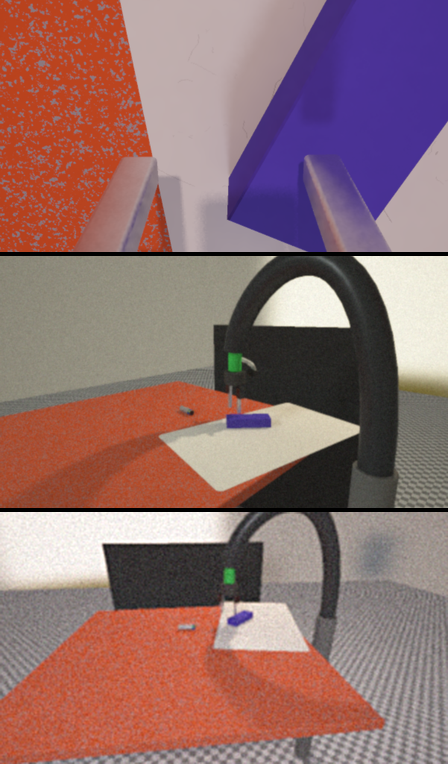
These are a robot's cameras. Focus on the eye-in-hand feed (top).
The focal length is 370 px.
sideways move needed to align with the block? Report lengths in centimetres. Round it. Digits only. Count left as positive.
-5
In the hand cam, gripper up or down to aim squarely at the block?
up
